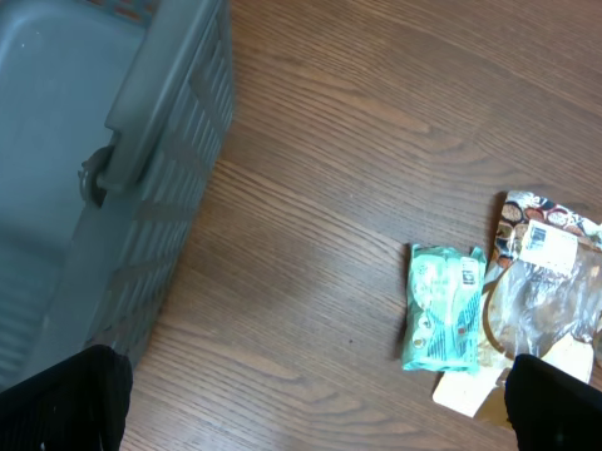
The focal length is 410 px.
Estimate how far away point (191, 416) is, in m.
0.401
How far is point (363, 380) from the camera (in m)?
0.408
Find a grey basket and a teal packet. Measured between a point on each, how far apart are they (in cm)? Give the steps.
Grey basket: at (54, 79), depth ≈ 38.1 cm
Teal packet: at (447, 271), depth ≈ 38.9 cm
Gap in the image plane ≈ 41.4 cm
Depth gap = 38.9 − 38.1 = 0.8 cm
Distance = √(gap in the image plane² + depth gap²) = √(41.4² + 0.8²) = 41.4 cm
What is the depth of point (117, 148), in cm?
15.9
